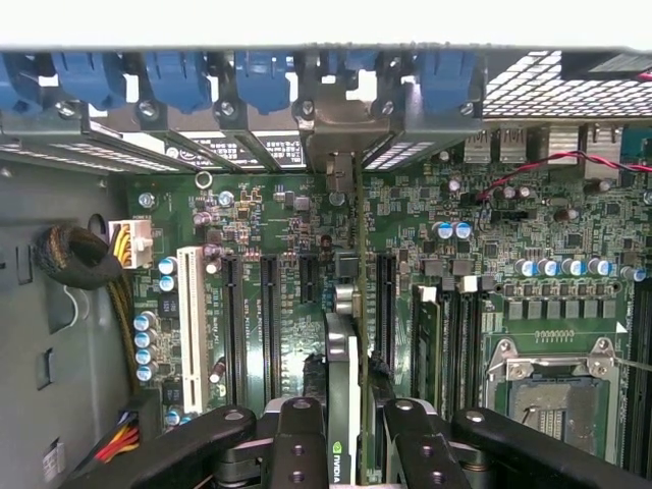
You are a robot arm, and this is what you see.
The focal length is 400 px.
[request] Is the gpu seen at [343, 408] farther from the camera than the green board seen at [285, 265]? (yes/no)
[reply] No
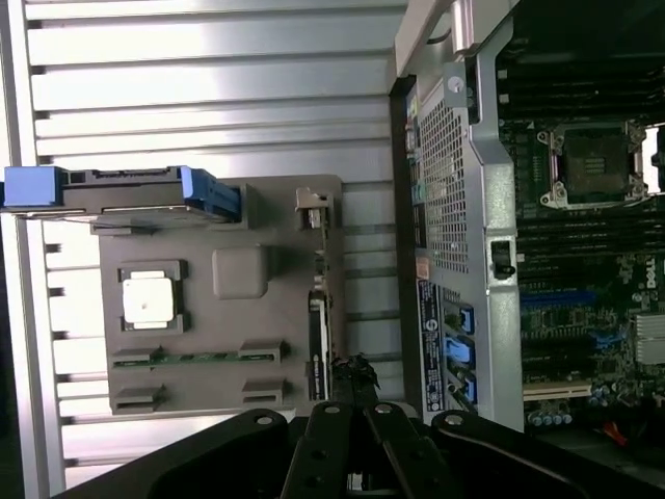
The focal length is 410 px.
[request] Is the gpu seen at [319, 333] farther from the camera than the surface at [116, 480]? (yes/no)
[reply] Yes
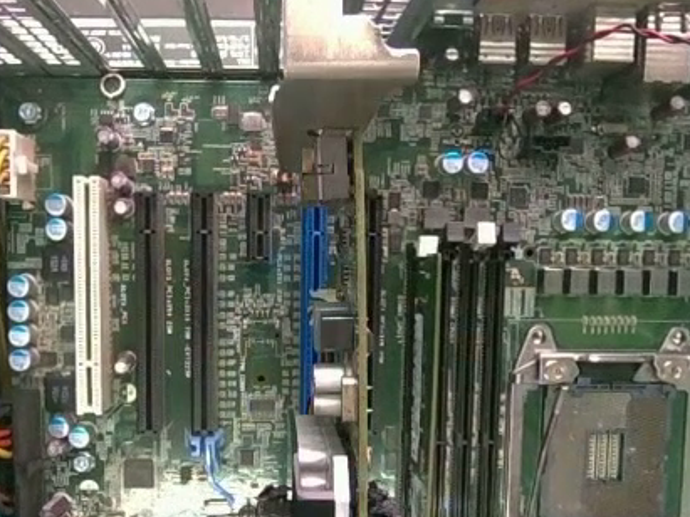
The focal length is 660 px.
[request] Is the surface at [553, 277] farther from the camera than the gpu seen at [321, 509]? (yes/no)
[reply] Yes
